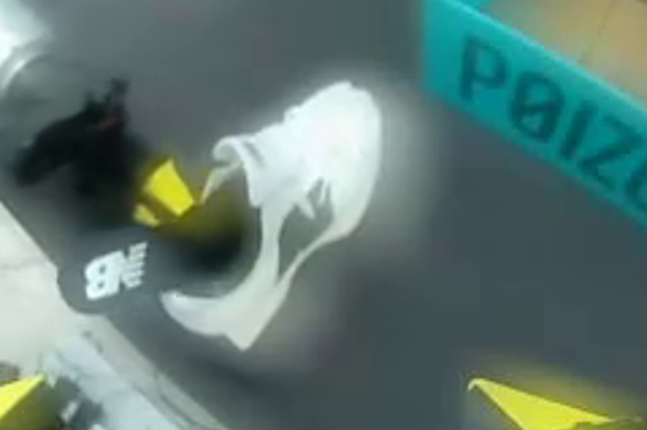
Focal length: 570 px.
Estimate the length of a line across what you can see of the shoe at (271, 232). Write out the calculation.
Physical span ≈ 26.3 cm
Edge pixels: (232, 343), (322, 91)
Apparent span = √((322 - 232)² + (343 - 91)²) = 268 px
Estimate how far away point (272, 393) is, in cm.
51.3
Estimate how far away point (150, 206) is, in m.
0.463
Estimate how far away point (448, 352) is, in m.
0.488
